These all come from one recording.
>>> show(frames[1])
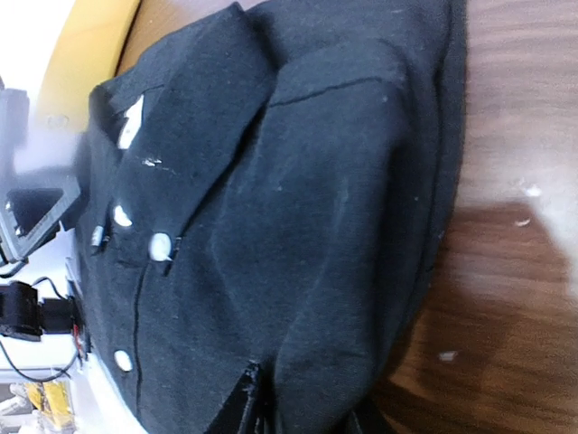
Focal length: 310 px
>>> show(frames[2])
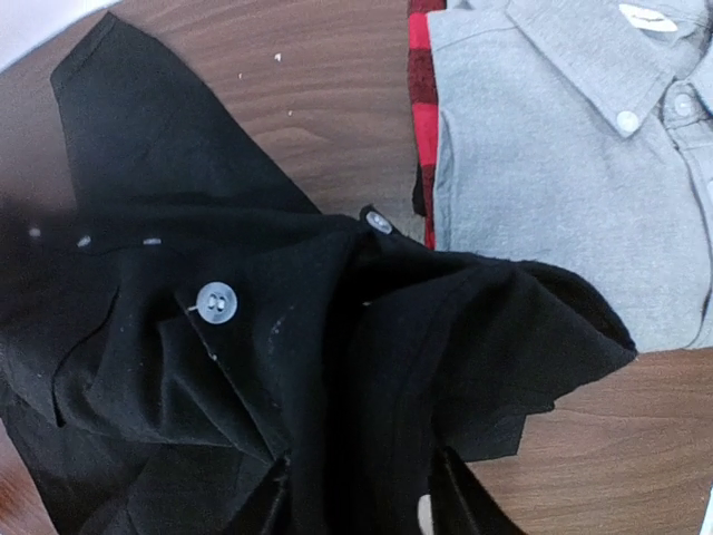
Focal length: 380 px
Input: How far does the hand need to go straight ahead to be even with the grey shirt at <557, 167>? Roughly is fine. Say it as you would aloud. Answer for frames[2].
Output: Eleven centimetres
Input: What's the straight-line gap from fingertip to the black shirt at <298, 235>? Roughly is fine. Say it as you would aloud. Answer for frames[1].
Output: Five centimetres
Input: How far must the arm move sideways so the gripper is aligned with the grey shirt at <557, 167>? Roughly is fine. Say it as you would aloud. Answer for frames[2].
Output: Right nine centimetres
